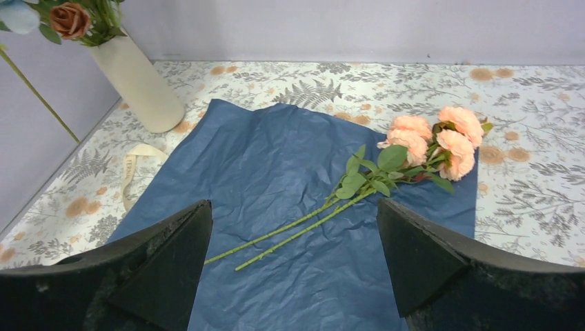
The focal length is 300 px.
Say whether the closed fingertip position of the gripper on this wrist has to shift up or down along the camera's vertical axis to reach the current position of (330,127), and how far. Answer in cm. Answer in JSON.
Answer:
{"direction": "up", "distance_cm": 9.1}

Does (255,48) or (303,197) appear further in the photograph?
(255,48)

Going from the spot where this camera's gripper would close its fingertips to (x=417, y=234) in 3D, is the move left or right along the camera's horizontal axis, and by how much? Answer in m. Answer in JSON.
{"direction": "right", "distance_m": 0.041}

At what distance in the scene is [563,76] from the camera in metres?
0.54

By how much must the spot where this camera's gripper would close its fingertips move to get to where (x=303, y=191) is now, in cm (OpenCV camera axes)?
(1.5, 1.9, 33.7)

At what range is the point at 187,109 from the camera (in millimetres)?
710

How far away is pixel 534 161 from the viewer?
45.3cm

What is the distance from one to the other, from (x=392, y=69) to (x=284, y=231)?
0.42 meters

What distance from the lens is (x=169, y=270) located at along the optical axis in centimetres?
9.9

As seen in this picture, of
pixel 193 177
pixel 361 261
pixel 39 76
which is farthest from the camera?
pixel 39 76

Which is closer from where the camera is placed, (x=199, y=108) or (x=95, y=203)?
(x=95, y=203)

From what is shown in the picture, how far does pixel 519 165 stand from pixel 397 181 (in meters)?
0.19

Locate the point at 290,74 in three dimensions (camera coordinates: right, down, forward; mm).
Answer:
(-13, -223, 709)

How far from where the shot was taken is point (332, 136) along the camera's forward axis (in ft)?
1.72

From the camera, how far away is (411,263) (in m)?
0.10

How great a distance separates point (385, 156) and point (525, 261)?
38.9cm

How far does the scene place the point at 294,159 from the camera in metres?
0.51

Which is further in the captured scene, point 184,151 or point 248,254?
point 184,151

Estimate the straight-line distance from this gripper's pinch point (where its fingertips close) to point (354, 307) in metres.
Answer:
0.29

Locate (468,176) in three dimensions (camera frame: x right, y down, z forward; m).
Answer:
(0.267, 0.013, 0.458)

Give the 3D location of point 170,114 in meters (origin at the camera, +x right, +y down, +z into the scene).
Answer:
(-0.276, -0.120, 0.658)

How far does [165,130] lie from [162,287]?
64.1 cm

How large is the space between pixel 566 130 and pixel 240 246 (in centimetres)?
55.1

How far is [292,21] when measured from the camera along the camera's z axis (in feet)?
2.18

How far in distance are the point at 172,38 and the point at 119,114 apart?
0.25 metres

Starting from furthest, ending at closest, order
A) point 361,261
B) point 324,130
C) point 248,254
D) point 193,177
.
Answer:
point 193,177
point 324,130
point 248,254
point 361,261

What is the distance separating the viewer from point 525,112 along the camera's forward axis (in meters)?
0.51
